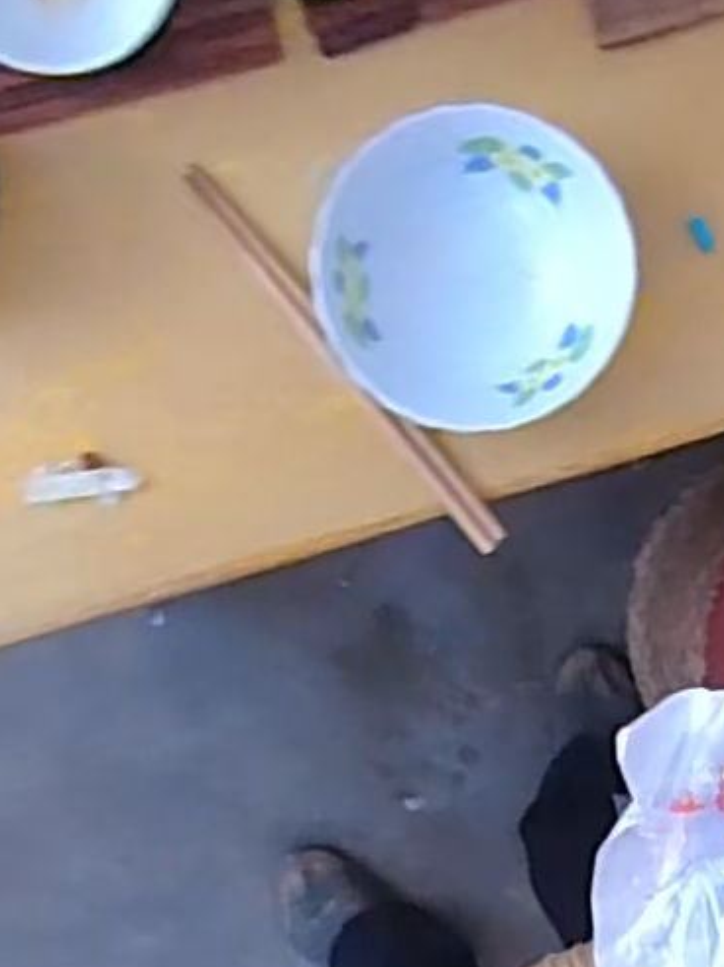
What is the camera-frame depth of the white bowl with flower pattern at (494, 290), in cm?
63.2
